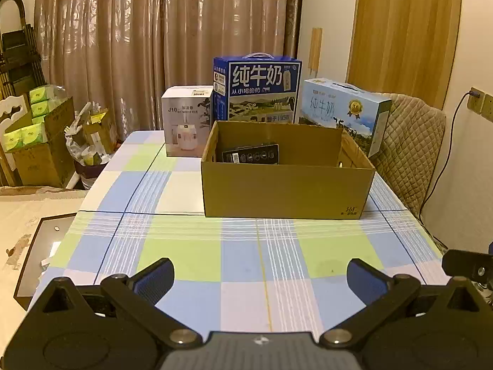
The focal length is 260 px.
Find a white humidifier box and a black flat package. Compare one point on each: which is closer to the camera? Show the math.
White humidifier box: pixel (185, 123), depth ≈ 66.9 cm
Black flat package: pixel (250, 155), depth ≈ 59.8 cm
Compare the depths: 59.8 < 66.9
Answer: black flat package
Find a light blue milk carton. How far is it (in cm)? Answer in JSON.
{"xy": [346, 112], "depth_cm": 74.4}
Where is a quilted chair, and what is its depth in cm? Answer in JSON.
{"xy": [410, 149], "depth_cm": 95.2}
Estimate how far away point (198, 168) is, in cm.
68.6
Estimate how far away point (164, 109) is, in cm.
64.3
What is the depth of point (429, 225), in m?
1.065
